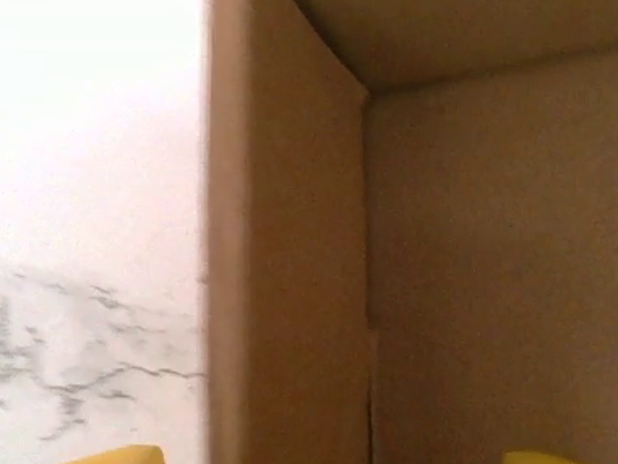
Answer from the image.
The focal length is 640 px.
What's the as-the-crow-flies distance from point (602, 132) to point (289, 401) (millimeters)?
A straight line from point (602, 132) to point (289, 401) would be 78 millimetres long.
Report the depth value at point (289, 401). In millimeters, please.
The camera is separated from point (289, 401) by 91 millimetres.
Find the depth of point (148, 18). In millimeters, please.
Relative to the camera, point (148, 18) sits at a depth of 171 millimetres.
Compute the depth of point (602, 132) in camera coordinates. In millimeters, please.
The camera is separated from point (602, 132) by 119 millimetres.
How far is point (573, 318) from me, looking through this camera (millimeters)?
The estimated depth of point (573, 318) from the camera is 113 millimetres.
Distance, point (573, 318) to point (148, 18) (millimeters)?
The vector from point (573, 318) to point (148, 18) has a length of 128 millimetres.
depth from camera for point (607, 232)
In millimeters, please.
The distance from the camera to point (607, 232) comes out to 115 millimetres.
Out of point (229, 445) and point (367, 78), which is closer in?
Comparing point (229, 445) with point (367, 78), the nearer to the camera is point (229, 445).
